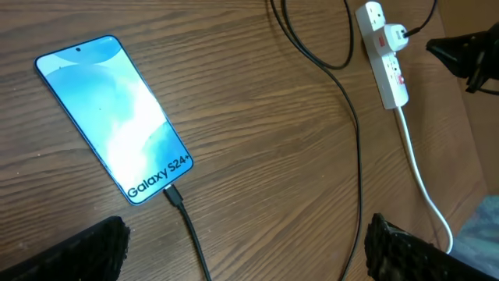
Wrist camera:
> Please say if the phone at pixel (113, 117) is on the left or right of the tool. Tell me briefly.
Confirmed: left.
> Would the hand remain short of the phone at pixel (113, 117) following a 8.3 centimetres forward move along its axis? Answer yes or no.
Yes
